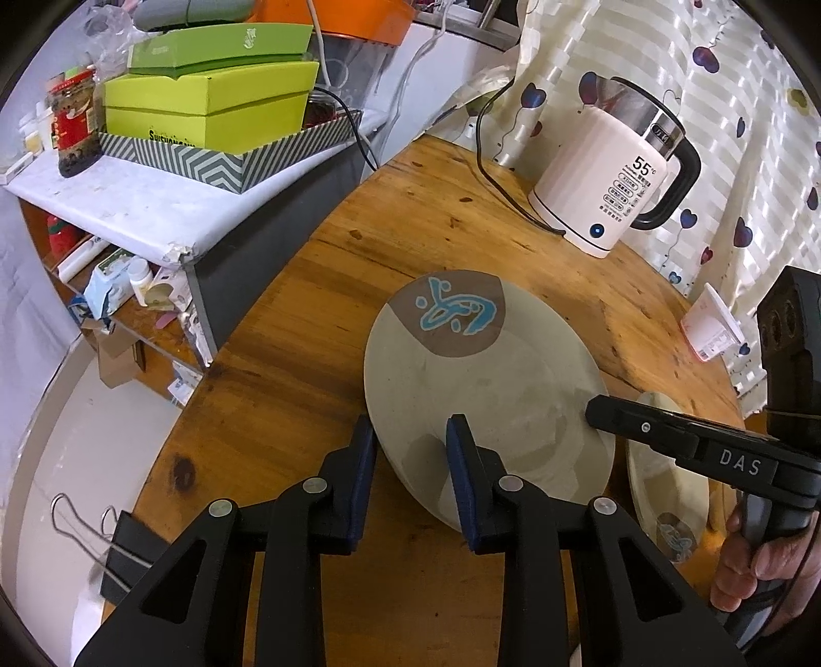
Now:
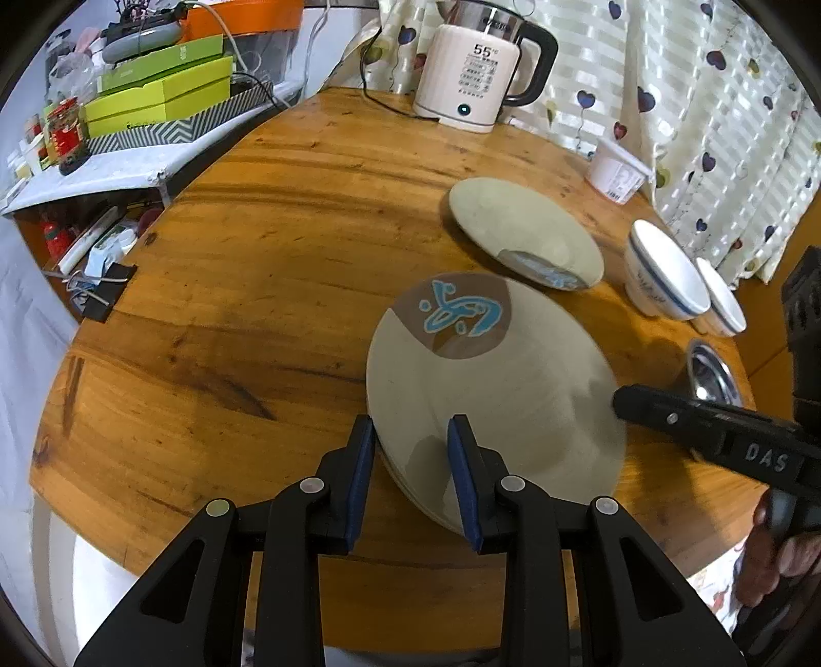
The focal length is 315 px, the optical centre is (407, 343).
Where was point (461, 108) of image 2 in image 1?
[594, 228]
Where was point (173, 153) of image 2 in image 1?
[209, 212]
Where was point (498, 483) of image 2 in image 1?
on the gripper
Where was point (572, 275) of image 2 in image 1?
[688, 534]
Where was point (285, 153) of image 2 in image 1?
hidden
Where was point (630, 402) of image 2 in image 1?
moved
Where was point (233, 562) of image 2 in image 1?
on the gripper
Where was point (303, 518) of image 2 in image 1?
on the gripper
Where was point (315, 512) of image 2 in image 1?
on the gripper
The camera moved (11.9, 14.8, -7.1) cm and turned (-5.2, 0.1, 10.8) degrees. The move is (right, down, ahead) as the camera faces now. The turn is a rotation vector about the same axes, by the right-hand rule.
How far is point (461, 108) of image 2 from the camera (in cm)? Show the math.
Same point in image 1: (594, 228)
Lens distortion: too large to triangulate
Estimated depth ≈ 38.4 cm
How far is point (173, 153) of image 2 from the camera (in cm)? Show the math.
Same point in image 1: (209, 212)
Lens distortion: too large to triangulate
Estimated depth ≈ 25.6 cm
